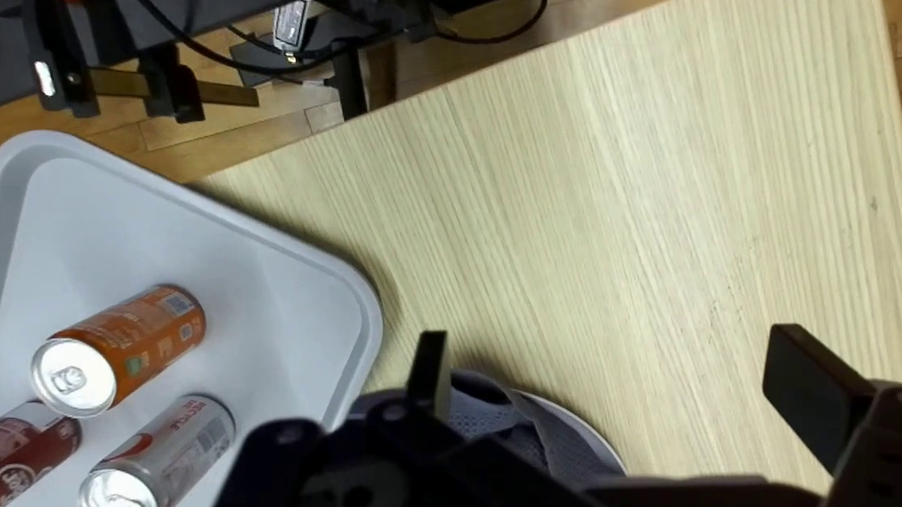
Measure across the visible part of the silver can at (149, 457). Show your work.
Physical size: about 5.4 cm
Edge pixels: (130, 437), (185, 493)
Size in the image = sqrt((185 - 130)^2 + (493 - 437)^2) = 78 px
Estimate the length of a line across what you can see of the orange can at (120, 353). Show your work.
Physical size: about 5.5 cm
Edge pixels: (101, 312), (136, 388)
Size in the image = sqrt((136 - 101)^2 + (388 - 312)^2) = 84 px
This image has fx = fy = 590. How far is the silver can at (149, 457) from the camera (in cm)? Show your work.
Distance = focal length * physical size / size in the image = 590 * 5.4 / 78 = 40.8 cm
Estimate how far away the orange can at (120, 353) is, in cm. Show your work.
Distance = focal length * physical size / size in the image = 590 * 5.5 / 84 = 38.6 cm
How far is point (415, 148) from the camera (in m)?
0.415
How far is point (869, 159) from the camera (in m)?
0.399
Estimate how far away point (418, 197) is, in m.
0.425
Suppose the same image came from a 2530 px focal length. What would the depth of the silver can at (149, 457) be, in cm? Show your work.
Distance = focal length * physical size / size in the image = 2530 * 5.4 / 78 = 175.2 cm
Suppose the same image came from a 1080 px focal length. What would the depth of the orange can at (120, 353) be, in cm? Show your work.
Distance = focal length * physical size / size in the image = 1080 * 5.5 / 84 = 70.7 cm
